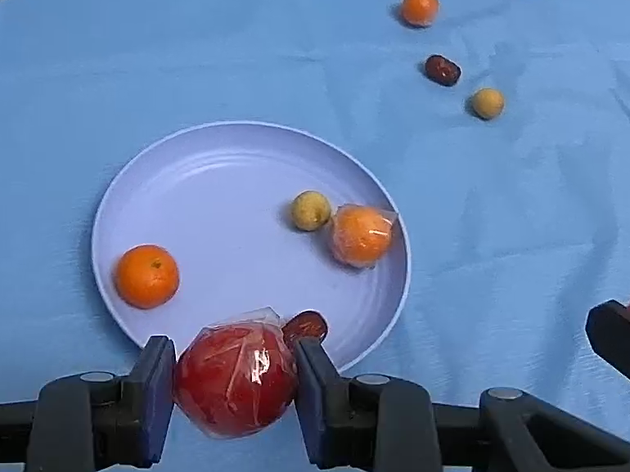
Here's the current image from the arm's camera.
- Of the two sideways gaps around the pale blue plate @ 212,191, is the gap to the left border the larger one?
(1) yes
(2) no
- (2) no
- Seen from behind a backlit sign showing this photo, does the small yellow-green fruit @ 312,209 appear to the right or left of the orange @ 148,271?
(1) left
(2) right
- (1) left
- Suppose the picture is spun 180°: on which side of the small yellow-green fruit @ 312,209 does the orange @ 148,271 land, left or right?
(1) left
(2) right
- (2) right
- Which side of the pale blue plate @ 212,191 do I nudge, left or right, so it ends up closer to the middle of the image?
(1) right
(2) left
- (2) left
